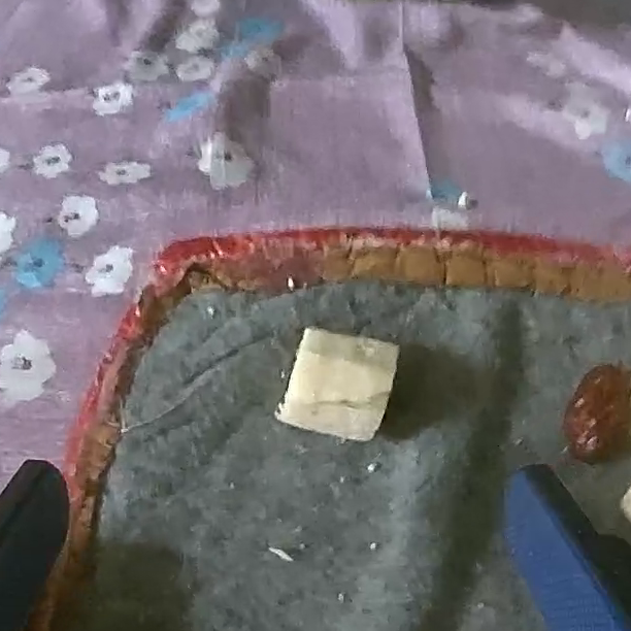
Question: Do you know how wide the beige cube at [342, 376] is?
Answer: 26 mm

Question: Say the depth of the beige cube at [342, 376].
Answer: 162 mm

